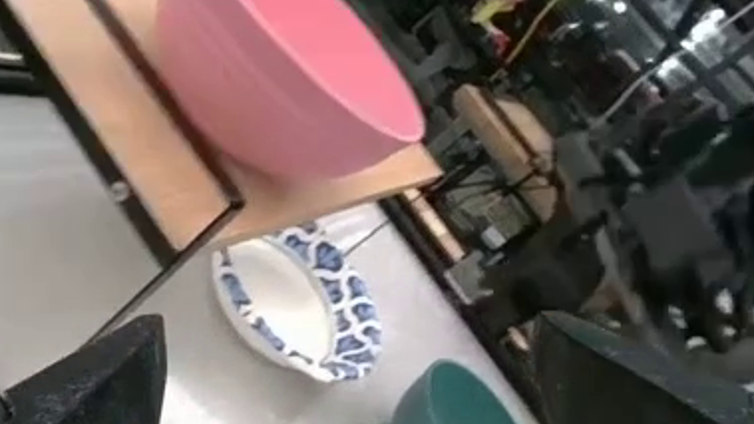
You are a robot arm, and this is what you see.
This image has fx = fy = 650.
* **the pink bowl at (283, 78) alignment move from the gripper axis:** Left by 1.4 centimeters and up by 2.6 centimeters
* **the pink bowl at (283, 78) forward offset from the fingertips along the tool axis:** 15.9 centimeters
